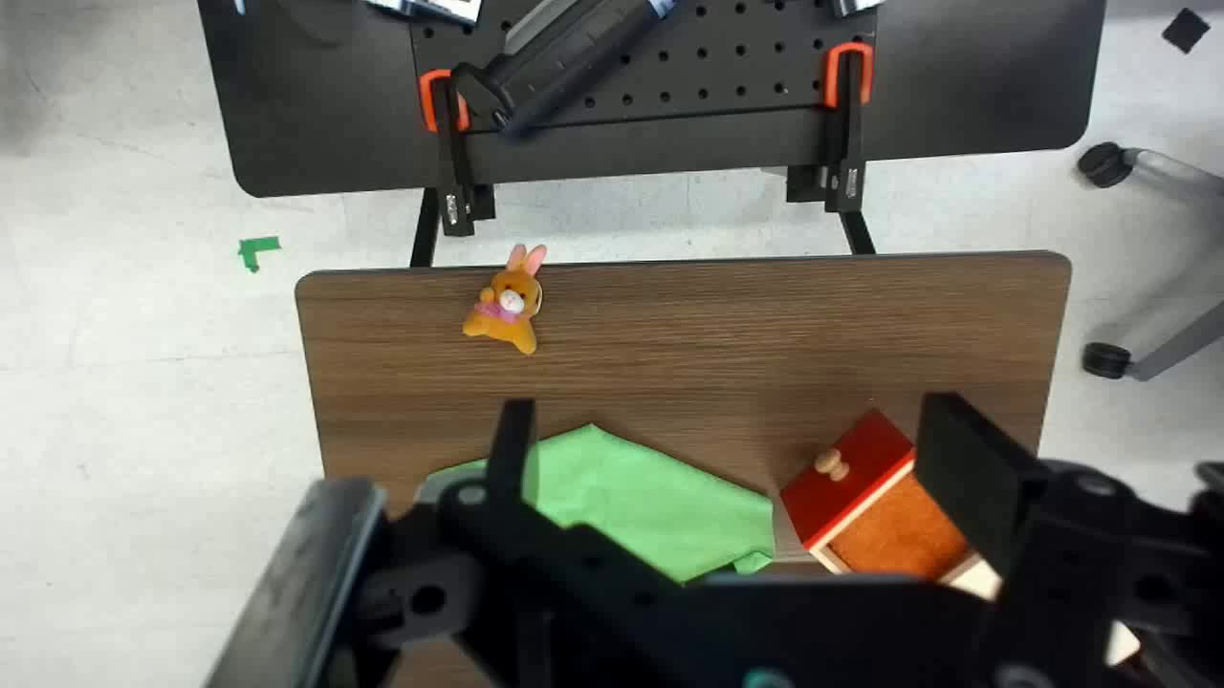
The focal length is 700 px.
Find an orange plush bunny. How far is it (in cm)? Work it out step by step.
Position in the image: (508, 311)
Edge pixels: (480, 293), (541, 300)
Size in the image = sqrt((541 - 480)**2 + (300 - 293)**2) = 61 px
True size ~ 4.8 cm
Depth = focal length * true size / size in the image = 700 * 4.8 / 61 = 55.1 cm
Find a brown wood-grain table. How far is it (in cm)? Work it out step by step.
Position in the image: (718, 335)
Edge pixels: (313, 395), (1052, 366)
Size in the image = sqrt((1052 - 313)**2 + (395 - 366)**2) = 740 px
True size ~ 64.5 cm
Depth = focal length * true size / size in the image = 700 * 64.5 / 740 = 61.0 cm
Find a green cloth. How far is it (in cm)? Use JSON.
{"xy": [650, 506], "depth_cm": 63.4}
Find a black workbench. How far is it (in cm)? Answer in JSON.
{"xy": [975, 115], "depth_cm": 51.1}
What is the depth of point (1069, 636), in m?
0.08
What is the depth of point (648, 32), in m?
0.48
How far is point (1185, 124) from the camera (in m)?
1.17
